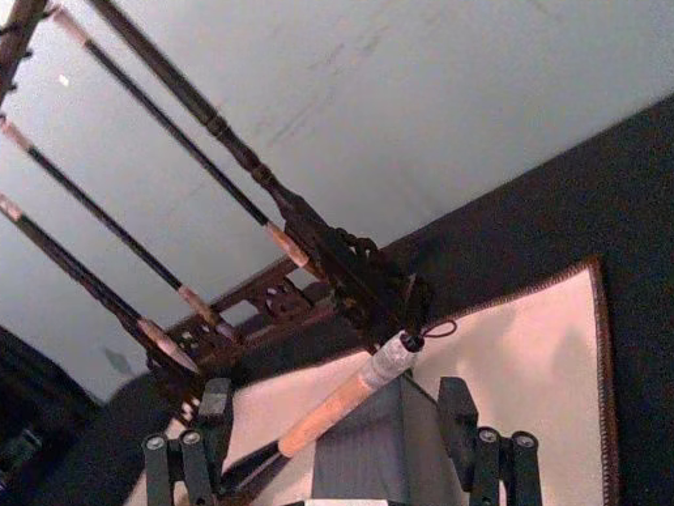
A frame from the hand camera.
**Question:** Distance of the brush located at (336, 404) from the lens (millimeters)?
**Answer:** 259 mm.

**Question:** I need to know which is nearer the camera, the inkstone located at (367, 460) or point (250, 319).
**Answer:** The inkstone located at (367, 460).

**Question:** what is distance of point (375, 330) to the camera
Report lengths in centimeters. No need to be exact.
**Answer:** 35 cm.

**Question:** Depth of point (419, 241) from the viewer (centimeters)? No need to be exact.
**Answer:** 49 cm.

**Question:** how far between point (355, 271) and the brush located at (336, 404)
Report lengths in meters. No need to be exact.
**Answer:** 0.11 m.

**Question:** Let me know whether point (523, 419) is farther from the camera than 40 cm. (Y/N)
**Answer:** N.

